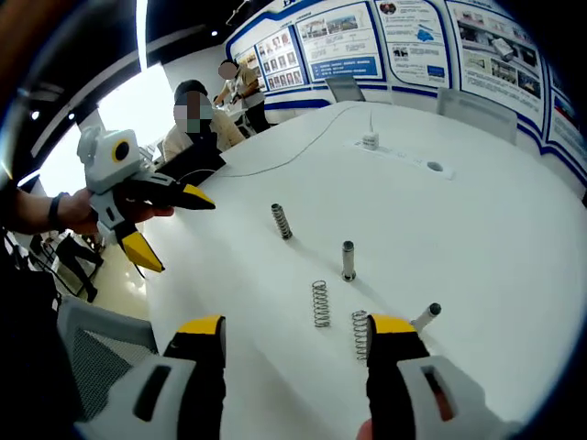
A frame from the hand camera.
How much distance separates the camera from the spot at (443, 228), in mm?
223 millimeters
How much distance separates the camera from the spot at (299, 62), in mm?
2098 millimeters
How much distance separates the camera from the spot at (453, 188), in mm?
272 millimeters
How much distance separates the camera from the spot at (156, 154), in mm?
1700 millimeters
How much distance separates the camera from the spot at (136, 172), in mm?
178 millimeters
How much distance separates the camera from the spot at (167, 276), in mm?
285 millimeters
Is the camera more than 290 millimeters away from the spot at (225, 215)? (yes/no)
yes
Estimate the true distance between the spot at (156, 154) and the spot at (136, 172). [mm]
2236 millimeters
